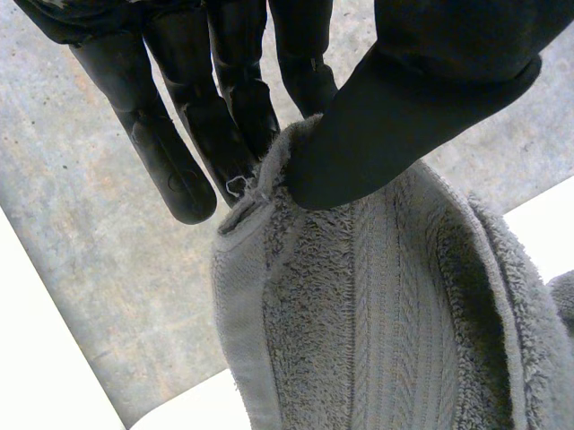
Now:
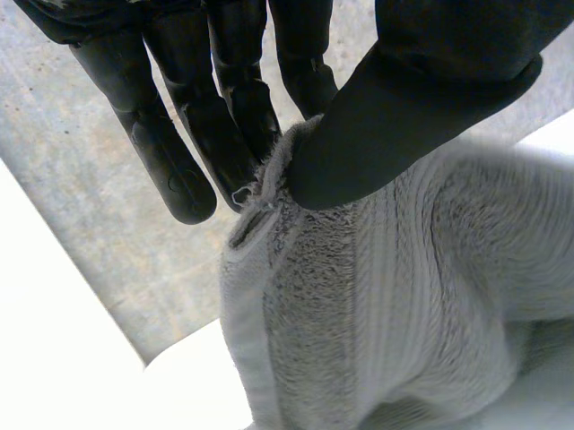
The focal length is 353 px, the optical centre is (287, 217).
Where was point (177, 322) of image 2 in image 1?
[165, 379]
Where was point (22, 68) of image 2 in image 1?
[27, 101]
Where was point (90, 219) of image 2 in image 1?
[80, 260]
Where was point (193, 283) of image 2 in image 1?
[186, 335]
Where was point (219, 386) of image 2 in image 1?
out of view
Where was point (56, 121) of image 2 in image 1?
[55, 155]
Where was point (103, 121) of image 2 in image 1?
[104, 157]
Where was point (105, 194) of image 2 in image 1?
[99, 234]
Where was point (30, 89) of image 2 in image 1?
[33, 122]
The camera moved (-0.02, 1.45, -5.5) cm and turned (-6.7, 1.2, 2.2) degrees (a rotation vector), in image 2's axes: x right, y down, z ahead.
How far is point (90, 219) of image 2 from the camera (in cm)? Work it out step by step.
Match in image 1: (80, 260)
Lens distortion: small
With the camera's turn undone = (80, 260) rotated by (6.7, -1.2, -2.2) degrees = (73, 227)
Disparity in x = 73 - 90 = -17 px
Pixels from centre = 73 - 287 = -214 px
Depth = (focal length × move right - pixels from centre × move ahead) / disparity = (353 × (-0.02) - (-214) × (-5.5)) / (-17) = (-7.06 - 1177) / (-17) = -1184.06 / (-17) = 69.7 cm
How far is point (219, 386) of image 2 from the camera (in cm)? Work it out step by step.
Match in image 1: out of view, so can't triangulate
Depth ≈ 50.4 cm
